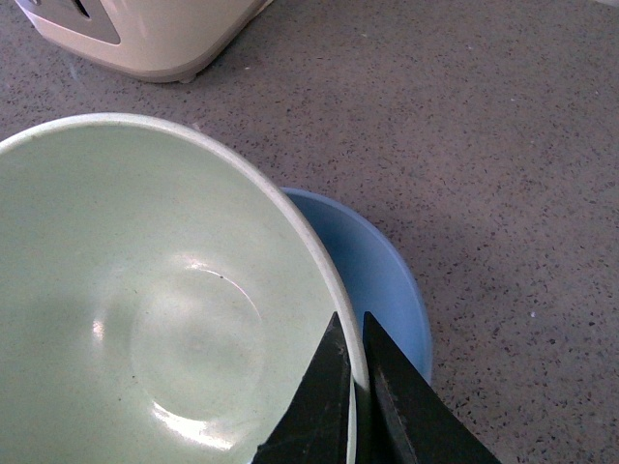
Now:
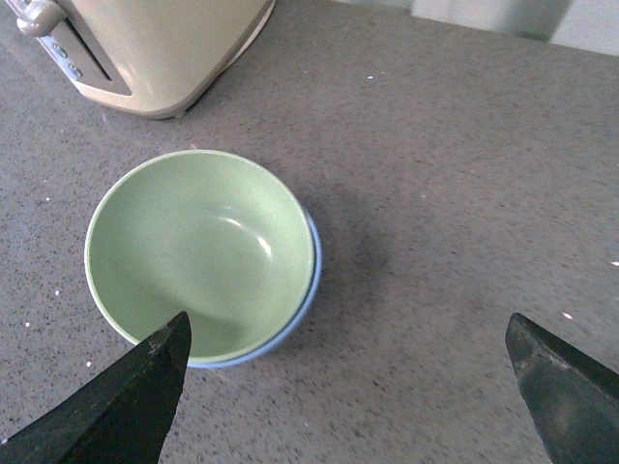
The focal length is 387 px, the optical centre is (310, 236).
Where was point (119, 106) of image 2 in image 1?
[97, 58]
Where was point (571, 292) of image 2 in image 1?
out of view
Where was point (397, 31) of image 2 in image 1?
out of view
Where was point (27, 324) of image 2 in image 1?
out of view
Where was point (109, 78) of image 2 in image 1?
[86, 13]
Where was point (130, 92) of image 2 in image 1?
[118, 38]
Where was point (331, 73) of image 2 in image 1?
[401, 41]
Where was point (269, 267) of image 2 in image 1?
hidden
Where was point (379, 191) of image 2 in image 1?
[481, 223]
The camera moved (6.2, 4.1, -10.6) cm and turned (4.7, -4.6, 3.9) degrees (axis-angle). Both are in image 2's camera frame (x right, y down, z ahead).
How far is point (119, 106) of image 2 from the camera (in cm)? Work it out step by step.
In image 1: (97, 58)
Lens distortion: small
Without the rotation = (97, 58) rotated by (-4.7, 4.6, -3.9) degrees = (132, 114)
Parallax in x = 132 - 119 = 13 px
Pixels from centre = 132 - 310 = -178 px
Depth = (focal length * move right - pixels from centre * move ahead) / parallax = (387 * 6.2 - (-178) * (-10.6)) / 13 = (2399.4 - 1886.8) / 13 = 512.6 / 13 = 39.4 cm
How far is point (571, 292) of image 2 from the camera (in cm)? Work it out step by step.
In image 1: out of view, so can't triangulate
Depth ≈ 27.1 cm
